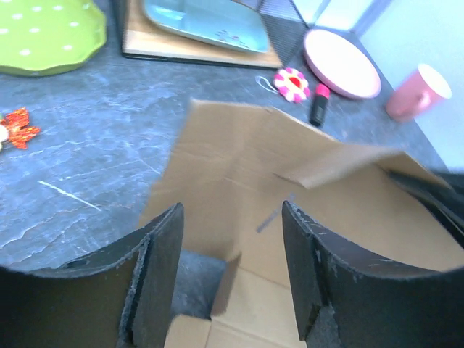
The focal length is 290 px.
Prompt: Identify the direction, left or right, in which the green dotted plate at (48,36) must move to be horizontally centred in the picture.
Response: right

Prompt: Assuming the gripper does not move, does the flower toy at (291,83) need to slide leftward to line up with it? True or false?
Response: true

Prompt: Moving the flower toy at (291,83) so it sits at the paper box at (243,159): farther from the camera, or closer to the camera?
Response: closer

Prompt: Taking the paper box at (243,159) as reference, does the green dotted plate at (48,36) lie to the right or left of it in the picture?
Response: left

